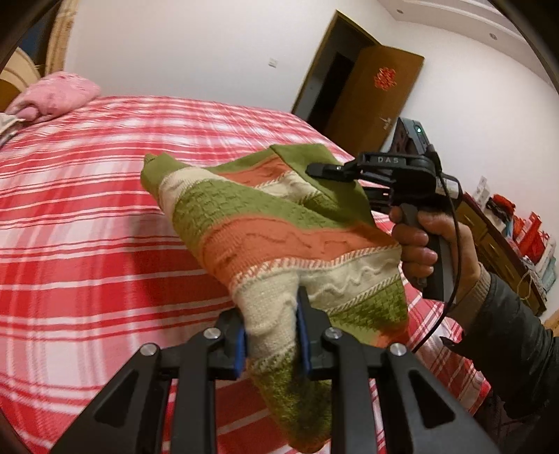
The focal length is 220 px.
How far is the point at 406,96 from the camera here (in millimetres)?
1678

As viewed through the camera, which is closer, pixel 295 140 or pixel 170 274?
pixel 170 274

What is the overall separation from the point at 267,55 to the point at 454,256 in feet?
7.72

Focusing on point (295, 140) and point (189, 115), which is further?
point (295, 140)

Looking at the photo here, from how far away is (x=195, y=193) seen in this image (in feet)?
0.44

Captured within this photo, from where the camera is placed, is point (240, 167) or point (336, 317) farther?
point (240, 167)

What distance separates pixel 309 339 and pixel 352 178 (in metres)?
0.21

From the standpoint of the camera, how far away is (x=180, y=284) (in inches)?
8.35

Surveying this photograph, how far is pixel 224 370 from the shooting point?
0.07 m

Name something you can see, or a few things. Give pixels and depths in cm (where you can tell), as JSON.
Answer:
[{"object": "small knitted sweater", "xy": [266, 224], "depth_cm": 13.0}, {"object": "pink pillow", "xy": [56, 93]}, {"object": "bed", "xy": [105, 196], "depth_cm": 25.5}, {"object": "brown door", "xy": [377, 94], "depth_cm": 195.2}]

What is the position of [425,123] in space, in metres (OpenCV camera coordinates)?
(1.638, -1.214, 1.615)

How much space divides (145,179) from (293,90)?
2478 millimetres

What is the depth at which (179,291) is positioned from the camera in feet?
0.67

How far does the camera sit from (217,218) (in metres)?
0.12

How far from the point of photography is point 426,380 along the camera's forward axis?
4.6 cm

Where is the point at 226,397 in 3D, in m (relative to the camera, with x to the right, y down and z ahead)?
(-0.041, 0.140, 0.142)

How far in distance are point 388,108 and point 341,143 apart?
2.818 feet

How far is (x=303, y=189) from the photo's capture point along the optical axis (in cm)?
23.1
